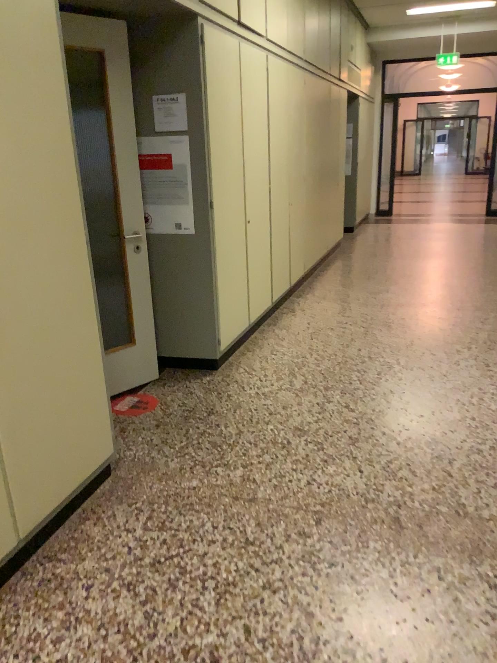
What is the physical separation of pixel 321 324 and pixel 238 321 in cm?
91

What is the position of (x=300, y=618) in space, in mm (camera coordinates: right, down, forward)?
(174, 972, 1809)

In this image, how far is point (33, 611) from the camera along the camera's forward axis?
186cm

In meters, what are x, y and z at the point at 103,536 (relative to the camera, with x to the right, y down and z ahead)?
(-0.58, 0.85, 2.20)

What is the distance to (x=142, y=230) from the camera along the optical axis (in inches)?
134

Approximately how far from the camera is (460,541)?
6.99 ft

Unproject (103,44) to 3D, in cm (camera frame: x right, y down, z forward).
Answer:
(-78, -153, 299)

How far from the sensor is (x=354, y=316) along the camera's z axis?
4883 mm

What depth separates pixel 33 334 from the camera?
1.94 m

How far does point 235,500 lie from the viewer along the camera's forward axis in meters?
2.42

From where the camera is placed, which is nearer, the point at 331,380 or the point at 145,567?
the point at 145,567

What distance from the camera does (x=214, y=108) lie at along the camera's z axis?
11.2ft

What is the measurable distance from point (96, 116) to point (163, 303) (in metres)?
1.26

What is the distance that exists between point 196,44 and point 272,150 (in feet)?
4.79

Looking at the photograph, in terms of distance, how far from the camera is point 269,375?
3.72 metres

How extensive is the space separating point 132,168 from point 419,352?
239cm

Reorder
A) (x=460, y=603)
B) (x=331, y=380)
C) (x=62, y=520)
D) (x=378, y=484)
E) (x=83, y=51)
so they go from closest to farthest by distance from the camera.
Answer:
(x=460, y=603) → (x=62, y=520) → (x=378, y=484) → (x=83, y=51) → (x=331, y=380)

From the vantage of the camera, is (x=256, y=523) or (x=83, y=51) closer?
(x=256, y=523)

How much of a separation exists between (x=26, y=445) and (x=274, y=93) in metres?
3.63

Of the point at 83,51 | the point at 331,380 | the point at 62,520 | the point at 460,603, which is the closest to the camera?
the point at 460,603

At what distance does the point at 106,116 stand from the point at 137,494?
7.52ft

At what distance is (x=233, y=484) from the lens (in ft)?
8.32
